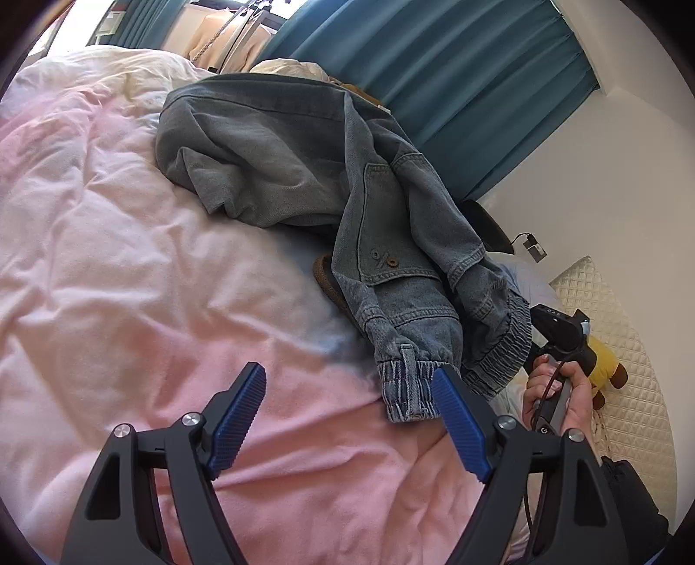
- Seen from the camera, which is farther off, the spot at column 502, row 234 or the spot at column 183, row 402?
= spot at column 502, row 234
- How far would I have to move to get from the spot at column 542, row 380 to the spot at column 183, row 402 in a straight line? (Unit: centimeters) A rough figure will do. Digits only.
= 35
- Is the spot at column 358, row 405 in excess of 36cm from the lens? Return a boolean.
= false
